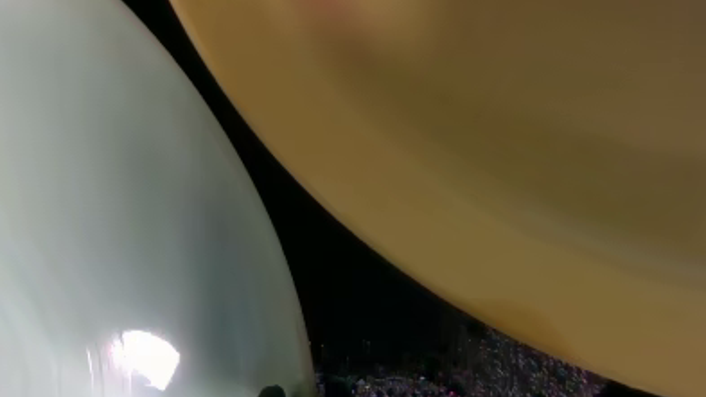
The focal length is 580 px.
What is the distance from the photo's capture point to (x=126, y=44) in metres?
0.089

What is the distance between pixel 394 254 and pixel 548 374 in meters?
0.051

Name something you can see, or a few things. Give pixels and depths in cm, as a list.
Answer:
- yellow plate [530, 110]: 9.1 cm

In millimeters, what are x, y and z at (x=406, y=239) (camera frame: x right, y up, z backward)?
(7, -5, -77)

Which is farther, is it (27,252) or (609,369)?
(27,252)

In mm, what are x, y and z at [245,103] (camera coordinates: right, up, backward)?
(-14, 12, -76)

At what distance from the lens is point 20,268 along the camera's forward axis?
0.095 m

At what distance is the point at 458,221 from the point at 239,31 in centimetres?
3.9

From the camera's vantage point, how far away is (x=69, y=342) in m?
0.097

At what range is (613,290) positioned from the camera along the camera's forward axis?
8.1 centimetres

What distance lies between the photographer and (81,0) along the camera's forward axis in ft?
0.290

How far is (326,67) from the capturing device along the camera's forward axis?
8.4 centimetres

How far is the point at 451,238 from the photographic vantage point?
79 millimetres

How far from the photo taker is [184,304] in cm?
9.6

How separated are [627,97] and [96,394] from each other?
3.94 inches

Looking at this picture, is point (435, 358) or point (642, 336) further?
point (435, 358)

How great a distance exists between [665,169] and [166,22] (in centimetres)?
8.0
